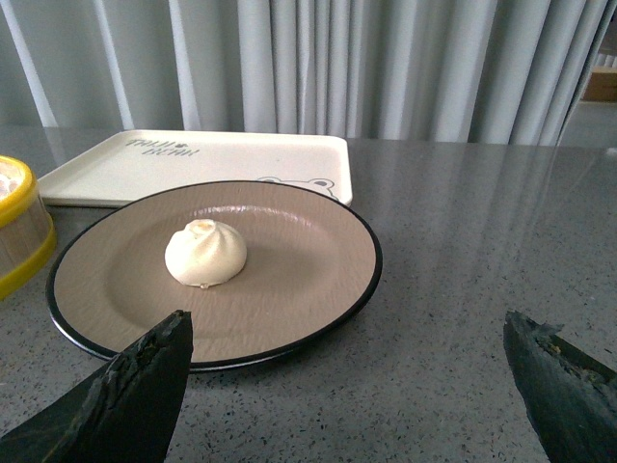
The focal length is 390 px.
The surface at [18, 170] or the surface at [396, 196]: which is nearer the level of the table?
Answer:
The surface at [396, 196]
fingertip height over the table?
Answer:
125mm
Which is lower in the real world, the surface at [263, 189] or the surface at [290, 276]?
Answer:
The surface at [290, 276]
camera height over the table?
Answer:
195mm
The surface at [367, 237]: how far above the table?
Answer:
48mm
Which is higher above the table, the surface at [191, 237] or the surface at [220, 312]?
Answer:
The surface at [191, 237]
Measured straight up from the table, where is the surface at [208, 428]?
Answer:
0mm
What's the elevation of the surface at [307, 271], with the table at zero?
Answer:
25mm
